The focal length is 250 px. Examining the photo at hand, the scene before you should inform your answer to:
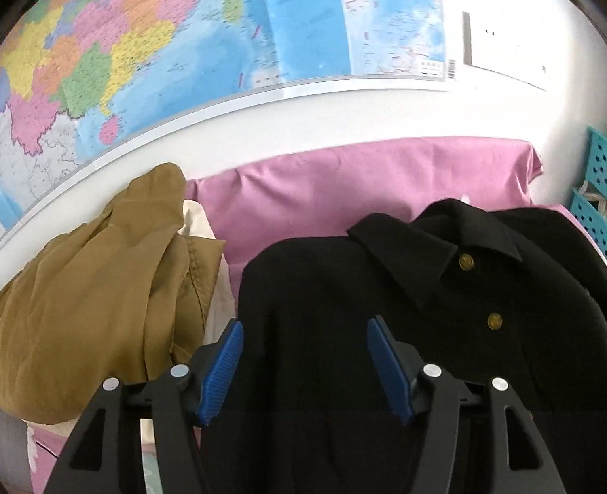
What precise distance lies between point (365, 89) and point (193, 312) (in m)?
0.276

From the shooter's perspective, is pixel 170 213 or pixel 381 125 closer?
pixel 170 213

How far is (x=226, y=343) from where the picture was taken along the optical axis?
3.77 inches

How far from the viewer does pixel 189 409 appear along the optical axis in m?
0.058

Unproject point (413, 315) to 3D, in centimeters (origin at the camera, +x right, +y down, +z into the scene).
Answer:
(8.5, 5.2, 17.2)

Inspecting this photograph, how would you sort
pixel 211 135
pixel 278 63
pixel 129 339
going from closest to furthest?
pixel 129 339
pixel 278 63
pixel 211 135

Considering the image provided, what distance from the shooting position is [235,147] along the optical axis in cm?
25.3

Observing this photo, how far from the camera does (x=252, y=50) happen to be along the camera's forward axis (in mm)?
182

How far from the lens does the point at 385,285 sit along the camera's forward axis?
197 mm

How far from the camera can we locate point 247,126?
0.240 m

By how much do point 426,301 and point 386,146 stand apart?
0.198 m

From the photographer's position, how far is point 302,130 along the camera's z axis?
0.841 ft

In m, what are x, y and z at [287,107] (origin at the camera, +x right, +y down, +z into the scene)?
(-0.017, -0.149, 0.234)

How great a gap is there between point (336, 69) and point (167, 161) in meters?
0.211

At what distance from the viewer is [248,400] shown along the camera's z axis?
132 mm

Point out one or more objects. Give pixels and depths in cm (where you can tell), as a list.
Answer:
- wall map (181, 41)
- black jacket (444, 305): 17.0 cm
- pink bed sheet (323, 191): 29.0 cm

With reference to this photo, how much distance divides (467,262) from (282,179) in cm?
21.1
